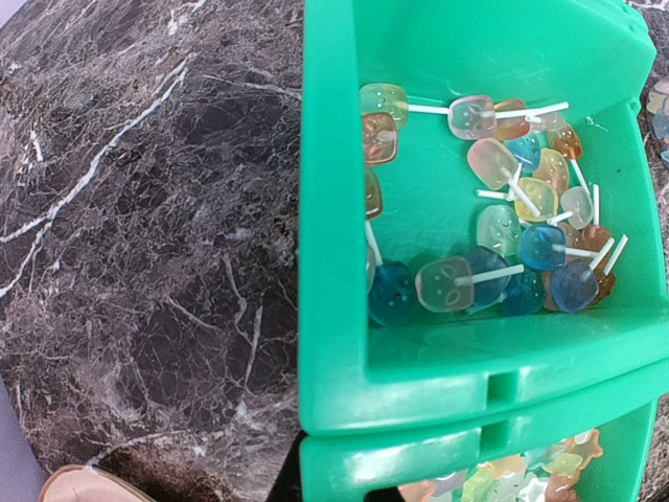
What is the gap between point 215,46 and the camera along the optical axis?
203 mm

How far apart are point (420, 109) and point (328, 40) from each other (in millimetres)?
95

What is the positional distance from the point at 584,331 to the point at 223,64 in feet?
0.754

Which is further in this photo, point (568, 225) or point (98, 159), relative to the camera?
point (98, 159)

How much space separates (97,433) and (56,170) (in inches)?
7.69

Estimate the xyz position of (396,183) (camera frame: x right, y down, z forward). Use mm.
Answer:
(28, -28, 141)

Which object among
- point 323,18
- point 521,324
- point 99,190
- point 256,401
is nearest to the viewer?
point 323,18

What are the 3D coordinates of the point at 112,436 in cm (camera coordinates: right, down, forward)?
(-14.7, 12.7, 19.4)

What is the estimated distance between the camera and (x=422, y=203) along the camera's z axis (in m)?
0.140

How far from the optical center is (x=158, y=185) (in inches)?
7.88

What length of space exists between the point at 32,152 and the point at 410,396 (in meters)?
0.325

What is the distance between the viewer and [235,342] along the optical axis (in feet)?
0.614

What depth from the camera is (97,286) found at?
0.202m

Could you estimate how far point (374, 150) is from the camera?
13.2 cm

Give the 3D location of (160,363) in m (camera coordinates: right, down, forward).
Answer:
(-0.099, 0.066, 0.192)

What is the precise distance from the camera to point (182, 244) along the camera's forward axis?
0.641ft

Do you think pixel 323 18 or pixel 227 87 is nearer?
pixel 323 18

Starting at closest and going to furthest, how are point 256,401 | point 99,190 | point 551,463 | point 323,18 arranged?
point 323,18 < point 551,463 < point 256,401 < point 99,190

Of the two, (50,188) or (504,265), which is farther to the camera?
(50,188)

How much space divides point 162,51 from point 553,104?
0.809ft

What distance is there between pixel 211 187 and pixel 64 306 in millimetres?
142

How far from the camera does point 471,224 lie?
14.1 cm

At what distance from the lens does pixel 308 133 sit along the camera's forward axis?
0.058 m
